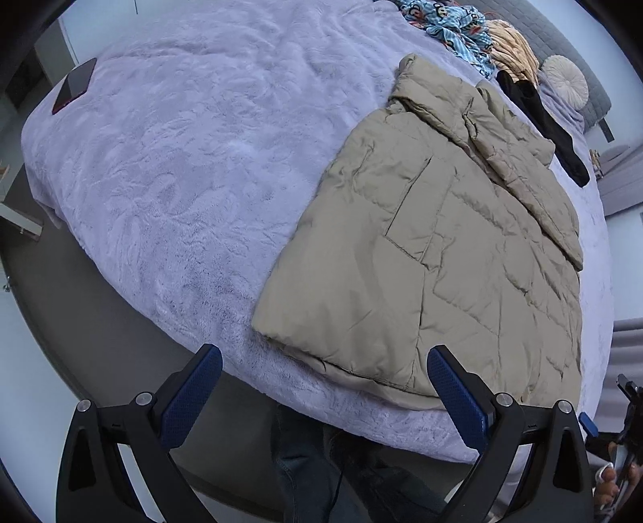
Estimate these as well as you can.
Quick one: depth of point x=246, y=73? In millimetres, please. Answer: Somewhere near 233 mm.
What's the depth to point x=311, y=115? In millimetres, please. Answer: Looks like 235 mm.
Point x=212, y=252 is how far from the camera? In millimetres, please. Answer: Estimated at 163 mm.
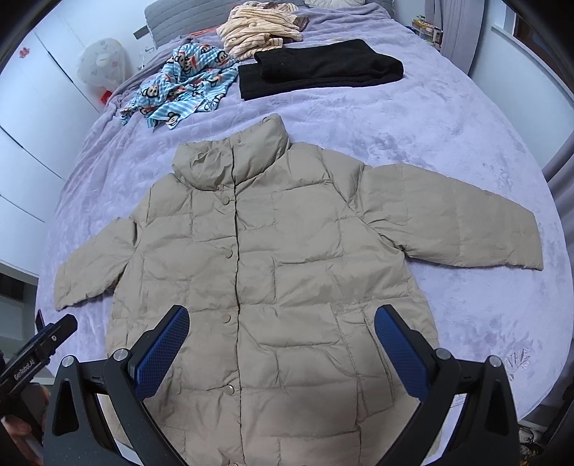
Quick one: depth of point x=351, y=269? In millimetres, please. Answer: Somewhere near 285 mm.
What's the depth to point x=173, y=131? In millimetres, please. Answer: Looks like 492 mm.
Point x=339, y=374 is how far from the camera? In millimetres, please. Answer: Estimated at 233 mm.
